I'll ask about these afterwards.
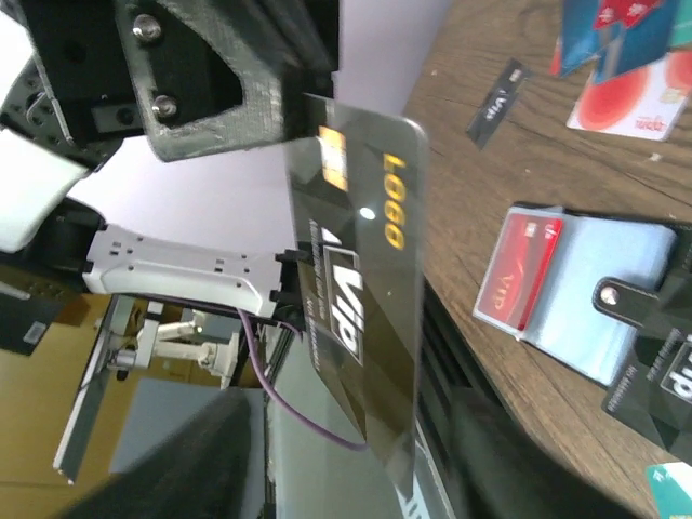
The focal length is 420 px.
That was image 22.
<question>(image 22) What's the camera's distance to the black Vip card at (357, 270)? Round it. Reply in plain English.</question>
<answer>The distance between the lens and the black Vip card at (357, 270) is 3 in.</answer>
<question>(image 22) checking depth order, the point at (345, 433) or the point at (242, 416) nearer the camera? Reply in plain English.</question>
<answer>Between the point at (345, 433) and the point at (242, 416), the one that comes first in depth is the point at (242, 416).</answer>
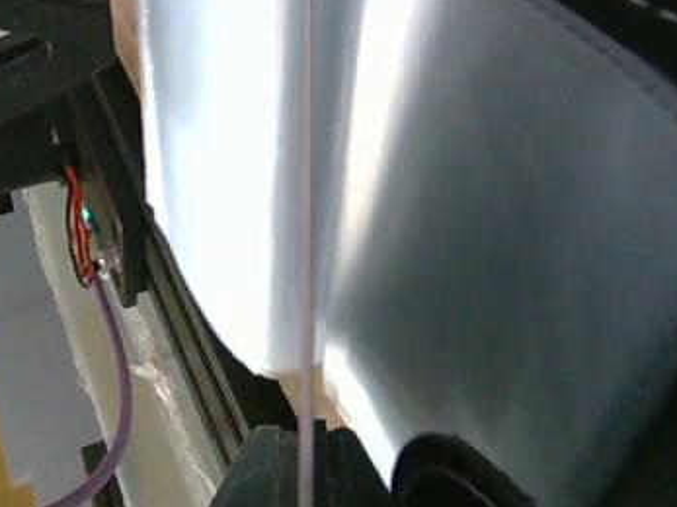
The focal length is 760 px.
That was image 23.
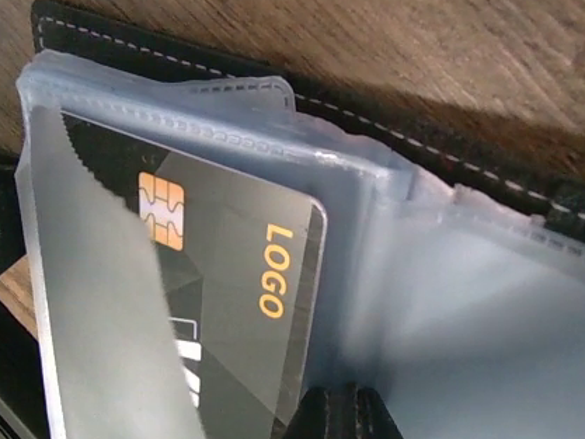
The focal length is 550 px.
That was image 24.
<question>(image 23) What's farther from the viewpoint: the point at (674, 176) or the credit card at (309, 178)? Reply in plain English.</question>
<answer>Between the point at (674, 176) and the credit card at (309, 178), the object deeper in the scene is the credit card at (309, 178).</answer>
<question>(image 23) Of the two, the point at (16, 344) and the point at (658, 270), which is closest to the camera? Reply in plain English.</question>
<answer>In the depth comparison of the point at (16, 344) and the point at (658, 270), the closer one is the point at (658, 270).</answer>
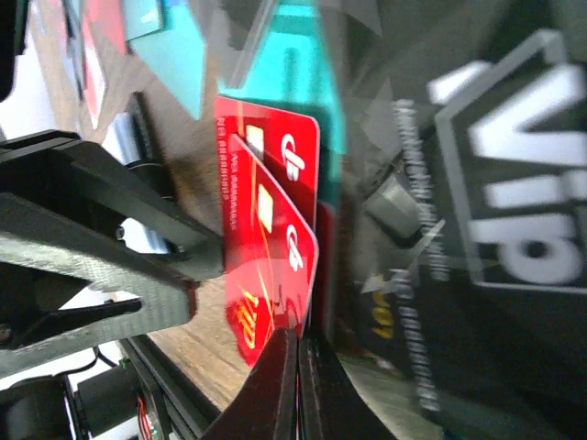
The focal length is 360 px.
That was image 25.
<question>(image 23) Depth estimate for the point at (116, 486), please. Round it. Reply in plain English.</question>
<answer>Relative to the camera, the point at (116, 486) sits at a depth of 30 in.</answer>
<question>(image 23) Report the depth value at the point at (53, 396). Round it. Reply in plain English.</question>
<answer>Seen from the camera, the point at (53, 396) lies at a depth of 135 in.</answer>
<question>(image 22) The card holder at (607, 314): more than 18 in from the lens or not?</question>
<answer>no</answer>
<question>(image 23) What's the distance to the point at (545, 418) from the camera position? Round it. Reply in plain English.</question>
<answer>Looking through the camera, the point at (545, 418) is about 3 in away.</answer>
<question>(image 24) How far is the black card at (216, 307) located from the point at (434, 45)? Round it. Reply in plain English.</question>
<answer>The direct distance between the black card at (216, 307) and the point at (434, 45) works out to 2 in.</answer>
